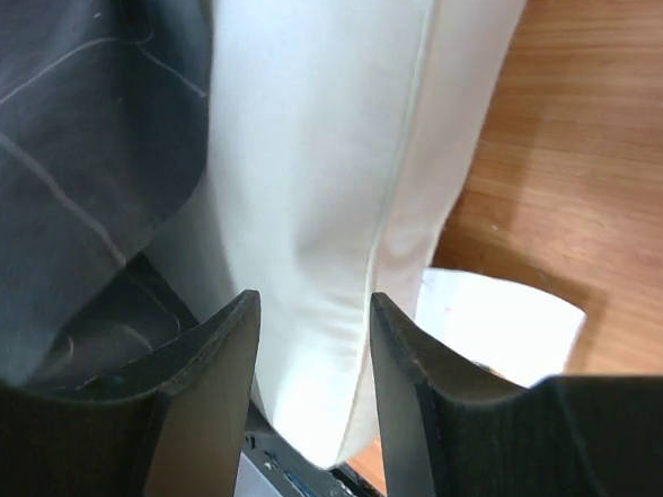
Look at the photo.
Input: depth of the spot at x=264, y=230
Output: 18.5 centimeters.
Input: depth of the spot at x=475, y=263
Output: 22.4 centimeters.
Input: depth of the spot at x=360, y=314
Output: 18.3 centimeters.
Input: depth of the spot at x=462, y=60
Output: 13.7 centimeters.
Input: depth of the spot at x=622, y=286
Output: 17.4 centimeters.
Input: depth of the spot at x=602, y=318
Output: 18.4 centimeters.
